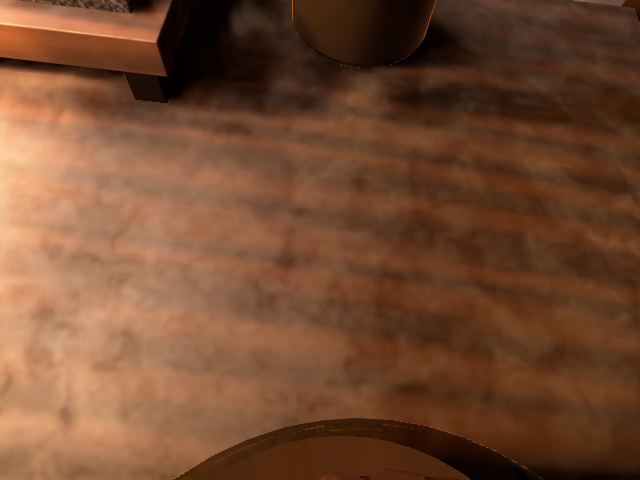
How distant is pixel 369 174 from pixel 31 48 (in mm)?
336

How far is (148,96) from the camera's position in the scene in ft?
1.531

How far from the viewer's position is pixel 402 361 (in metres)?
0.366

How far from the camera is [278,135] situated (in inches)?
18.25

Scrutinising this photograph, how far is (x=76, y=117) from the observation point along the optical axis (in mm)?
457

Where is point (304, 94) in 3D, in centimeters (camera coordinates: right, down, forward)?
(-1.8, -16.5, 49.2)

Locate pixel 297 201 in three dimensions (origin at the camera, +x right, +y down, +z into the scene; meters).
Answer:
(-0.022, -0.038, 0.429)

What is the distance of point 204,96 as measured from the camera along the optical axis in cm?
48.1

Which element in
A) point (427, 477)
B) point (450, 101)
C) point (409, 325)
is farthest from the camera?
point (450, 101)

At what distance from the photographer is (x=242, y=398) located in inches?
13.59

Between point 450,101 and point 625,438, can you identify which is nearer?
point 625,438

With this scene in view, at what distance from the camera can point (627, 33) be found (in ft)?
1.884

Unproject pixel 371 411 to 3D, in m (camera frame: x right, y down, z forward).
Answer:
(0.041, 0.138, 0.347)

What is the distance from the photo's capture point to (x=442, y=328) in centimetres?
38.1

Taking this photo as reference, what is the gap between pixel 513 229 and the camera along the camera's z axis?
43.0cm

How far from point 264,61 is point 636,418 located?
509 millimetres

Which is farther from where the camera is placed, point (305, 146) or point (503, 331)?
point (305, 146)

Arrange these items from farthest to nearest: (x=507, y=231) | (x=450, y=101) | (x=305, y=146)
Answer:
(x=450, y=101) > (x=305, y=146) > (x=507, y=231)

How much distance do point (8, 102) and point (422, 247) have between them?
0.459 m

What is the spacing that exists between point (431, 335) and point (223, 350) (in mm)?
179

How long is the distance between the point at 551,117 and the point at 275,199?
33.5 cm

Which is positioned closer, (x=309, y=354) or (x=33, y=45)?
(x=309, y=354)

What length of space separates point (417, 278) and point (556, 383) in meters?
0.144
